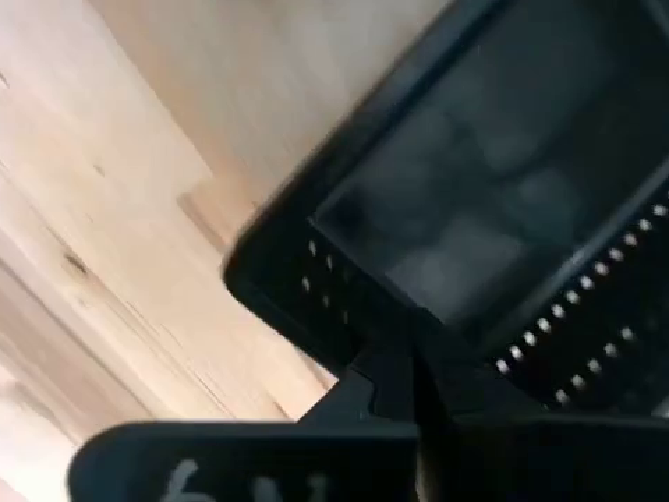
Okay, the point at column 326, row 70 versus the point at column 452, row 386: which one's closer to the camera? point at column 452, row 386
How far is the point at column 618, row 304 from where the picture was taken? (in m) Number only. 0.211
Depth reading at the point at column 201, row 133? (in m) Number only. 0.197
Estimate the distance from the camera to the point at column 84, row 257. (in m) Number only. 0.207
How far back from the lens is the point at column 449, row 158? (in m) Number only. 0.201
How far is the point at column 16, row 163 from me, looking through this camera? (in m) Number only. 0.193
